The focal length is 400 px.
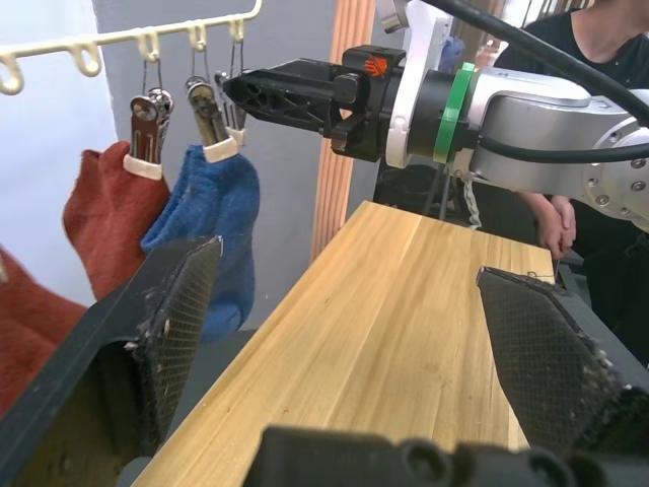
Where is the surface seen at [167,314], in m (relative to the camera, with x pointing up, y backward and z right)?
(-0.012, -0.067, -0.026)

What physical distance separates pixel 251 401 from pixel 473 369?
7.84 inches

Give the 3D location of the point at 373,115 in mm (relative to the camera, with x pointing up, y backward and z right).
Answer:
(64, -206, 27)

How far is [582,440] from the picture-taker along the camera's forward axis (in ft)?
0.215

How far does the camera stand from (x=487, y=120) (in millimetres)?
198

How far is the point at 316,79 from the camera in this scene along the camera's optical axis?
0.215 m

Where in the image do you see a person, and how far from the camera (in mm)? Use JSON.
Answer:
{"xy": [568, 213], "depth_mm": 812}

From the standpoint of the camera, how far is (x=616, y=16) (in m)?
0.805

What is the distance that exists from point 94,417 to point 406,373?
0.324 metres

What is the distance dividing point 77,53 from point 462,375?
1.178 ft

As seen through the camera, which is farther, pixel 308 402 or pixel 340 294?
pixel 340 294

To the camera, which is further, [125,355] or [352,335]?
[352,335]

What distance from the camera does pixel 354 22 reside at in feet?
1.370

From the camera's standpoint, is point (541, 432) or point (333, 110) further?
point (333, 110)

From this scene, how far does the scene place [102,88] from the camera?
832 millimetres

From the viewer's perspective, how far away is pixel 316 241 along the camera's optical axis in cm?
55.5

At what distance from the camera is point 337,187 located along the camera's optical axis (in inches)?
20.10

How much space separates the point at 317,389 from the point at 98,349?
0.292 metres
